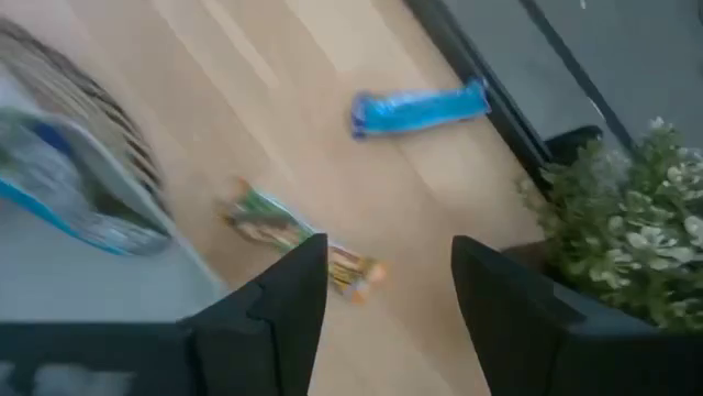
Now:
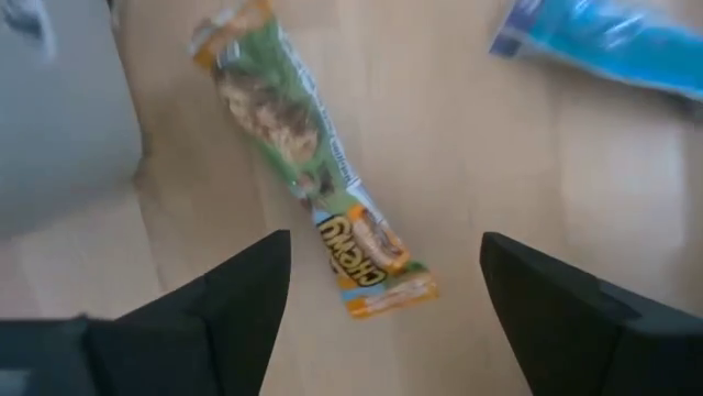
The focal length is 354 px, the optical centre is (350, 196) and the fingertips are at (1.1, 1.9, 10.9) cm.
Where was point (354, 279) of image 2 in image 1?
[345, 282]
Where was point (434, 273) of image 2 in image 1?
[384, 260]
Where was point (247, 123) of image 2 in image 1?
[258, 236]
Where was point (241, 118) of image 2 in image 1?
[253, 235]
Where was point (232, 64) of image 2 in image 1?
[241, 214]
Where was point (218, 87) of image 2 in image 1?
[235, 227]
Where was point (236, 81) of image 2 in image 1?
[244, 220]
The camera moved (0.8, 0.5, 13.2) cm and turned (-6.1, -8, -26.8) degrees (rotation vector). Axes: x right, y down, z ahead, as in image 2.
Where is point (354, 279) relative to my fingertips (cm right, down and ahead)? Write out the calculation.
Same point in image 1: (345, 282)
Lens distortion: small
Without the rotation = (345, 282) rotated by (6.1, 8, 26.8) degrees = (363, 244)
Parallax in y = 244 - 279 = -35 px
Pixels from centre = 244 - 196 = 48 px
Depth = (focal length · move down - pixels from centre · move ahead) / parallax = (354 · 0.5 - 48 · 13.2) / (-35) = (177 - 633.6) / (-35) = -456.6 / (-35) = 13.0 cm
Right of the camera = (x - centre x) · depth / focal length = (354 - 350) · 13.0 / 354 = 0.1 cm
Down from the camera = (y - centre y) · depth / focal length = (279 - 196) · 13.0 / 354 = 3.0 cm
Offset = (right, down, depth) - fingertips = (0.1, 3.0, 13.0) - (1.1, 1.9, 10.9) = (-1.0, 1.1, 2.1) cm
Between the fingers? no
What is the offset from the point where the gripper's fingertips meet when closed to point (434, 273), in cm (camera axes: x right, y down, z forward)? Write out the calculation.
Same point in image 1: (384, 260)
Lens distortion: small
Without the rotation = (384, 260) rotated by (6.1, 8, 26.8) degrees = (408, 244)
Parallax in y = 244 - 273 = -29 px
Pixels from centre = 244 - 196 = 48 px
Depth = (focal length · move down - pixels from centre · move ahead) / parallax = (354 · 0.5 - 48 · 13.2) / (-29) = (177 - 633.6) / (-29) = -456.6 / (-29) = 15.7 cm
Right of the camera = (x - centre x) · depth / focal length = (434 - 350) · 15.7 / 354 = 3.7 cm
Down from the camera = (y - centre y) · depth / focal length = (273 - 196) · 15.7 / 354 = 3.4 cm
Offset = (right, down, depth) - fingertips = (3.7, 3.4, 15.7) - (1.1, 1.9, 10.9) = (2.6, 1.5, 4.8) cm
Between the fingers? no
